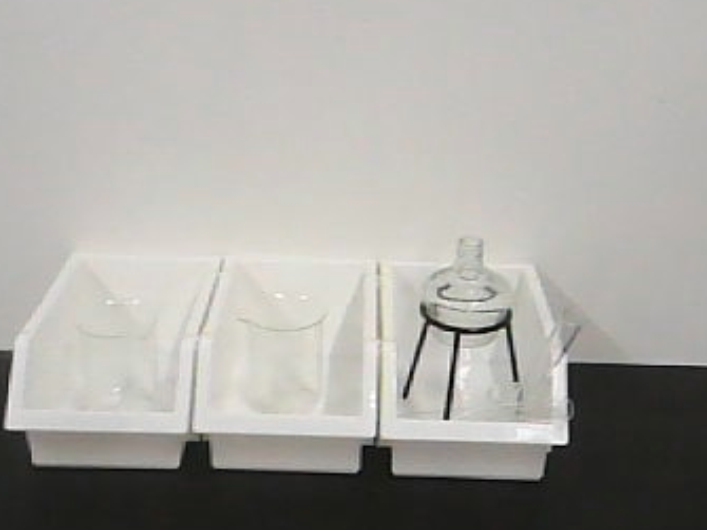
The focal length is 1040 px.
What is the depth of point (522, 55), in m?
0.96
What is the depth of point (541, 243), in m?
1.03
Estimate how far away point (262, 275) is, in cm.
105.3
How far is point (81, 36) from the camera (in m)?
0.97
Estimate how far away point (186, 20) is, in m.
0.96
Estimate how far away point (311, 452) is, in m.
0.90
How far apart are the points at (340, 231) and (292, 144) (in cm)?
10.1
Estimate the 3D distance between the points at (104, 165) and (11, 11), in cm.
16.5
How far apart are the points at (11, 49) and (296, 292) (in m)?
0.36
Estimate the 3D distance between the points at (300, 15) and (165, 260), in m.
0.28
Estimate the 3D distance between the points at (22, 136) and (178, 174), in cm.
15.6
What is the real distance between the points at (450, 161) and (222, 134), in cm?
22.2
